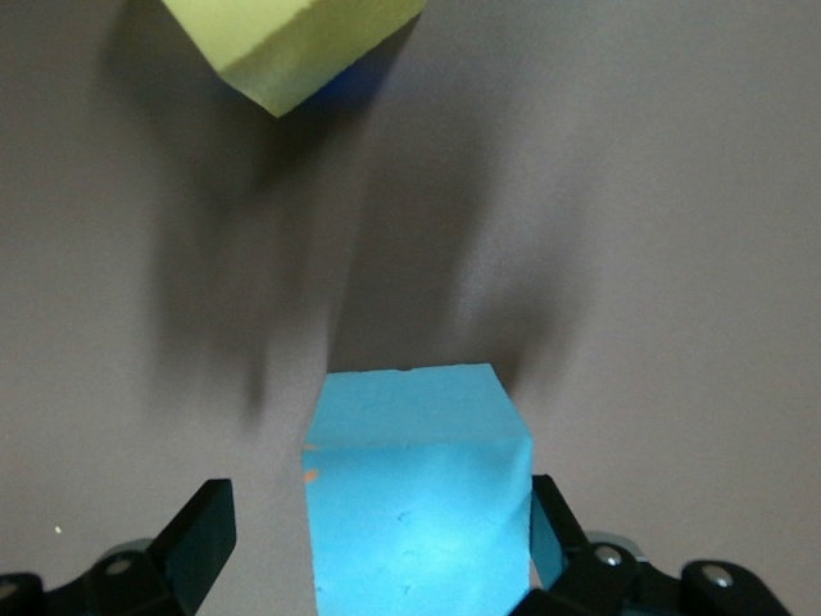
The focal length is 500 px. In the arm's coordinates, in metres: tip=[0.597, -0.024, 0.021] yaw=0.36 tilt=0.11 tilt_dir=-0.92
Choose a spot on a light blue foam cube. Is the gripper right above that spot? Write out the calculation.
Light blue foam cube: pixel (418, 494)
Going straight down, the gripper lands at: (380, 490)
Offset right in the picture ~ 0.011 m
Offset up in the picture ~ 0.019 m
Picture right, in the arm's axes = (cos(yaw), sin(yaw)) = (cos(0.36), sin(0.36)) = (0.936, 0.352)
Picture up, in the arm's axes = (-sin(yaw), cos(yaw)) = (-0.352, 0.936)
Move = offset right * picture right + offset up * picture up = 0.011 * (0.936, 0.352) + 0.019 * (-0.352, 0.936) = (0.004, 0.022) m
Target = tip + move = (0.597, -0.024) + (0.004, 0.022) = (0.601, -0.002) m
Length of the move = sqrt(0.004**2 + 0.022**2) = 0.022 m
Lined up (within 0.02 m)? 0.022 >= 0.02, so no
